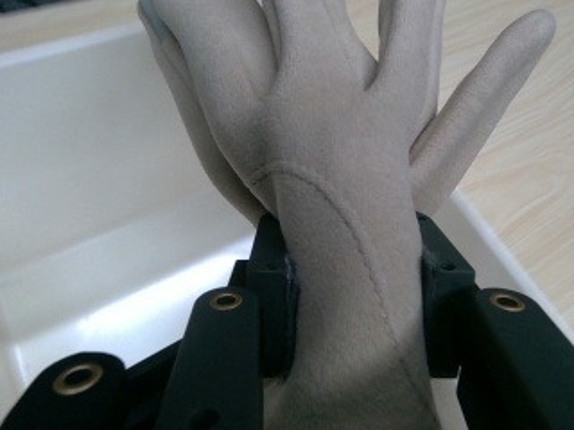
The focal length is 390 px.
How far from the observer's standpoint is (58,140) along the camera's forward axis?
20.9 cm

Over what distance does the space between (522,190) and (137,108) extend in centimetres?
31.5

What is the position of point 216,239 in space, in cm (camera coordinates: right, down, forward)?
(-5.0, 1.7, 28.3)

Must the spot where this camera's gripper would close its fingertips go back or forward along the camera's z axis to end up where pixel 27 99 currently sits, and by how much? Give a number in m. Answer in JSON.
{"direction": "forward", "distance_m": 0.072}

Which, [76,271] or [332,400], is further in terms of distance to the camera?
[76,271]

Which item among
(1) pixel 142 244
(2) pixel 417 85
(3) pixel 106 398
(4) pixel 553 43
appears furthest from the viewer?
(4) pixel 553 43

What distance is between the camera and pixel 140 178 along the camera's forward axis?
25.7 centimetres

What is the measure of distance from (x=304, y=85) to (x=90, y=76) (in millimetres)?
140

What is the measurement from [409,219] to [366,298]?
0.021 meters

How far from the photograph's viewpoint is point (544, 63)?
0.414 metres

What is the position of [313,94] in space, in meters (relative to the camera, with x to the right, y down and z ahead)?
(0.006, -0.029, 0.094)

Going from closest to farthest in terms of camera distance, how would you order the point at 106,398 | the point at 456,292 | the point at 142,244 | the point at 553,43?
the point at 106,398 < the point at 456,292 < the point at 142,244 < the point at 553,43

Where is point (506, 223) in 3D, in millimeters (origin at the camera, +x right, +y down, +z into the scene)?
(185, 7, 316)

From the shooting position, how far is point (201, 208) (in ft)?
0.954

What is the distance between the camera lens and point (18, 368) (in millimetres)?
237

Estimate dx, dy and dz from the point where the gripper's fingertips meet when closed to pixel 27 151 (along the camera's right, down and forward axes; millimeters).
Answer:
(-148, -40, 93)

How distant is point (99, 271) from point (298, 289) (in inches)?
8.79

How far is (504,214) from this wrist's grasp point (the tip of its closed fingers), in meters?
0.267

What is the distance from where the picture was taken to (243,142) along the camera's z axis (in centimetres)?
9.7

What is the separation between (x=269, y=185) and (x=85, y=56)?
0.459ft

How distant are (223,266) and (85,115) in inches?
4.97

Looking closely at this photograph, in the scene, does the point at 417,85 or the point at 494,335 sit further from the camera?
the point at 417,85

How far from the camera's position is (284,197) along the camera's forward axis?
3.46 inches

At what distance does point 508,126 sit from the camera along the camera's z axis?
36.4 centimetres

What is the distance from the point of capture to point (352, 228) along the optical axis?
81 mm

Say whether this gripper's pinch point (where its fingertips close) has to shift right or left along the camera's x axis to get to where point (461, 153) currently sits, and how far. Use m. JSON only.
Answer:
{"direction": "right", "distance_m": 0.037}

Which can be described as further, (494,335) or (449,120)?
(449,120)
